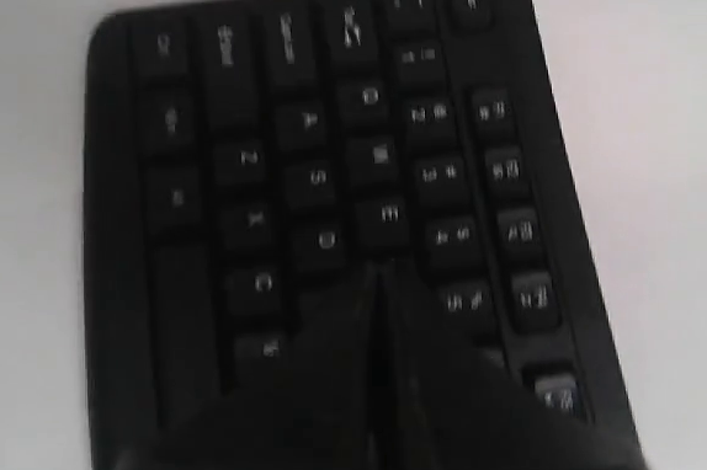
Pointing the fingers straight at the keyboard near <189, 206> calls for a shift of 53 mm left and 3 mm up.
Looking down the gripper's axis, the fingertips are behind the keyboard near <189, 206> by 58 mm.
